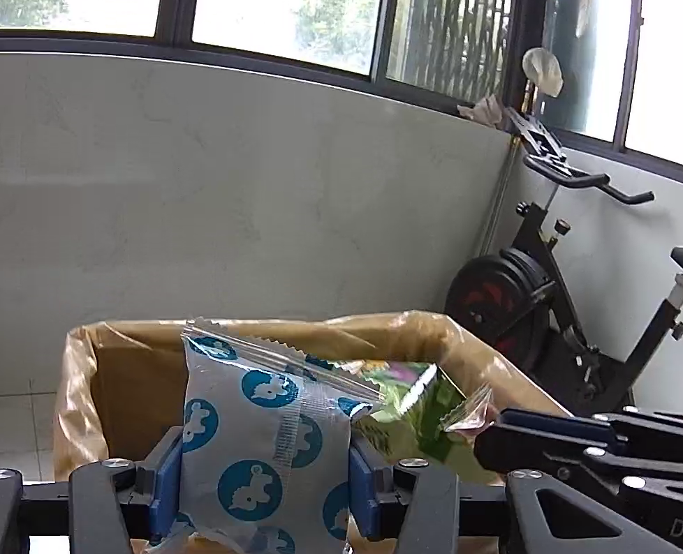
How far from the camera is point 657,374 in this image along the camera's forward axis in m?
1.424

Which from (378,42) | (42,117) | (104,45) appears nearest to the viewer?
(42,117)

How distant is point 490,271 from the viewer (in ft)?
5.956

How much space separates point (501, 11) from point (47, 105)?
193.9 cm

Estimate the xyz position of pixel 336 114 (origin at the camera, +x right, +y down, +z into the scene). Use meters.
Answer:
(-0.007, -0.510, 1.595)

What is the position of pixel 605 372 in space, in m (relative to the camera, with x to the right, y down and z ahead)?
(0.805, 0.267, 1.418)

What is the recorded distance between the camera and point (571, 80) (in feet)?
6.442

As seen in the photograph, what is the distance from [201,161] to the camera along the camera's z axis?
4.610 ft

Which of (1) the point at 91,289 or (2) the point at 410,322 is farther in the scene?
(1) the point at 91,289

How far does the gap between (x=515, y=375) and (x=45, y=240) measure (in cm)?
126.9

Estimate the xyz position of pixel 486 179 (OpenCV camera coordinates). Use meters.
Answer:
(0.589, -0.394, 2.034)

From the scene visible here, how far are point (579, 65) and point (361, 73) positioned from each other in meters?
0.978

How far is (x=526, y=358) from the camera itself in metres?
1.685

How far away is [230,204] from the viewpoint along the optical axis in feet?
4.918

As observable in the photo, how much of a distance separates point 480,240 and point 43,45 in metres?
1.735

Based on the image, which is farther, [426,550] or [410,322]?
[410,322]

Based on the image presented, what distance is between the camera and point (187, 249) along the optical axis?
1470 millimetres

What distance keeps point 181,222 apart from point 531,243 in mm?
1131

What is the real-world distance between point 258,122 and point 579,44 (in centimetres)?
146.0

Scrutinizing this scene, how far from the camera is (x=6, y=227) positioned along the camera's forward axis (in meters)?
1.160

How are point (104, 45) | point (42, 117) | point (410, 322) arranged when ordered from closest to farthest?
point (410, 322) < point (42, 117) < point (104, 45)

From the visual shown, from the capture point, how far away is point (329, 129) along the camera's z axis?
5.241ft
